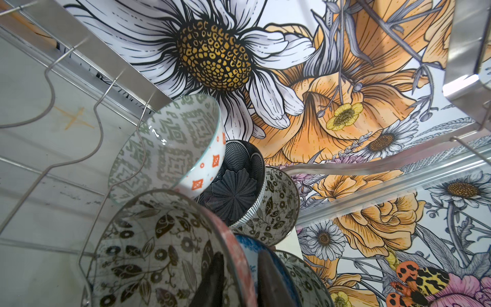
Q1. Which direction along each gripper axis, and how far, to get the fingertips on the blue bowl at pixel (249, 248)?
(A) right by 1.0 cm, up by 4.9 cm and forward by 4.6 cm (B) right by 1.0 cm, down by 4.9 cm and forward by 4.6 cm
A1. B

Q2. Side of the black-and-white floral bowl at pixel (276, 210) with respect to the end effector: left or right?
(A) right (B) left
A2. A

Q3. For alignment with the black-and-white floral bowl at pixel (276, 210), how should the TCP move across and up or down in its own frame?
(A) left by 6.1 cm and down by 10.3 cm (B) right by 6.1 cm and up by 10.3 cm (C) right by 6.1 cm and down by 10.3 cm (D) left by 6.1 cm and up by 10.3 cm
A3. C

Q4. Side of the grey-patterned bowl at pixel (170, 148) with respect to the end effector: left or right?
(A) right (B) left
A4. B

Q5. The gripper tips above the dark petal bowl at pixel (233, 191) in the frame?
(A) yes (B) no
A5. B

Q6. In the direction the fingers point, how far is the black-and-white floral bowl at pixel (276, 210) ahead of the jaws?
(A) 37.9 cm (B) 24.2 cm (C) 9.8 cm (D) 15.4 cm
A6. D

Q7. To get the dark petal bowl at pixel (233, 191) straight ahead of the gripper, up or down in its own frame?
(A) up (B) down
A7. B

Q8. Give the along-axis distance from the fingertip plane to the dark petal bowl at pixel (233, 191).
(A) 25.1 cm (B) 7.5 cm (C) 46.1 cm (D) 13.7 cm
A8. D

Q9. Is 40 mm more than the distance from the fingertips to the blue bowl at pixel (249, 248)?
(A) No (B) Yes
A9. A

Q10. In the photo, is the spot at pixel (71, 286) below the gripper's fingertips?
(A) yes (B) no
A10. A

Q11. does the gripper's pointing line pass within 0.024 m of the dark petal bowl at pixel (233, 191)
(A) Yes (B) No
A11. B

